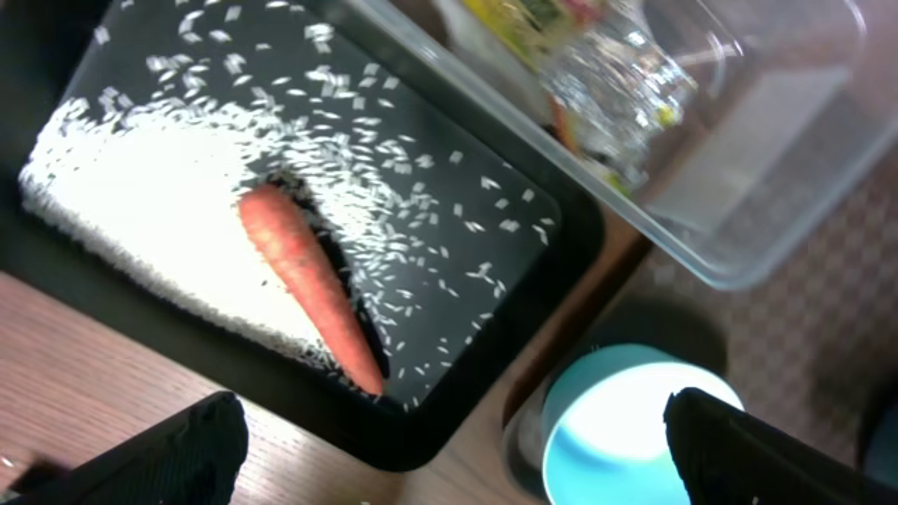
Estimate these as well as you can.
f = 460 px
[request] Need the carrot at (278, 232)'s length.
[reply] ~12.3 centimeters
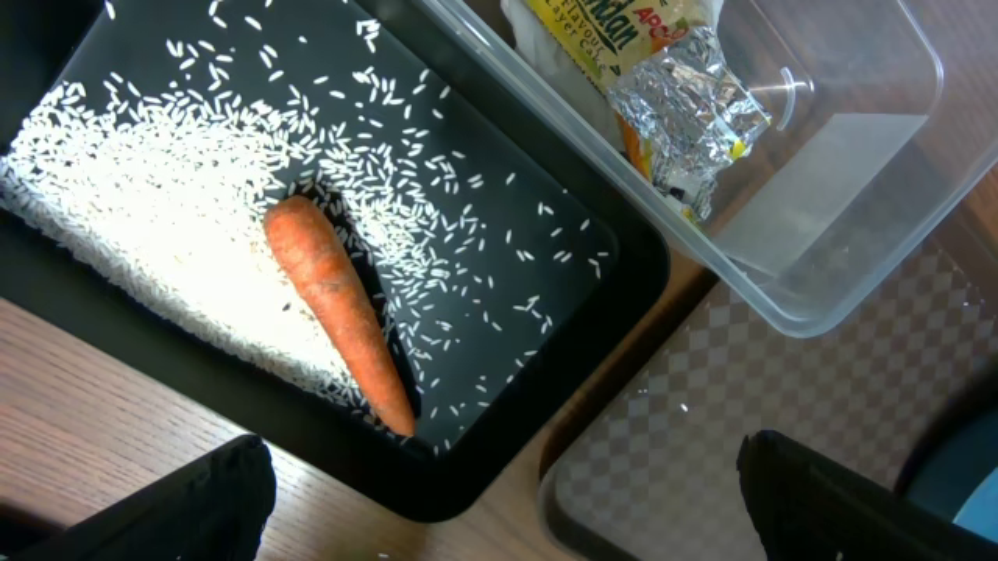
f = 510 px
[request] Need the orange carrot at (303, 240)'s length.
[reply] ~13.3 centimeters
